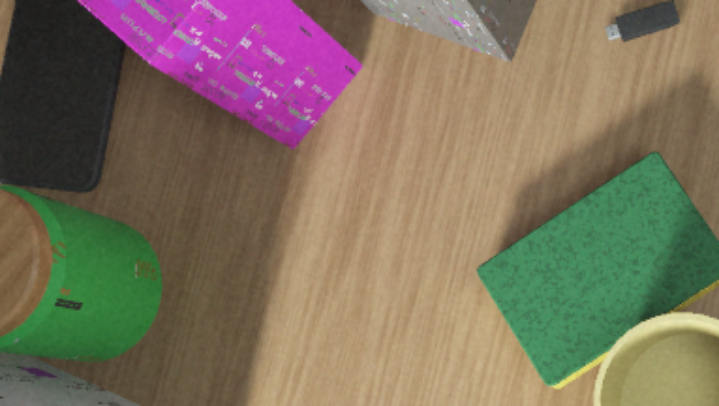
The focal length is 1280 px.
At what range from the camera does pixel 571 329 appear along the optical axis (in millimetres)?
644

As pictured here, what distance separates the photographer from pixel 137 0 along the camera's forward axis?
23.15 inches

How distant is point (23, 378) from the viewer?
687 millimetres

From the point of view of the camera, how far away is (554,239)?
2.149 feet
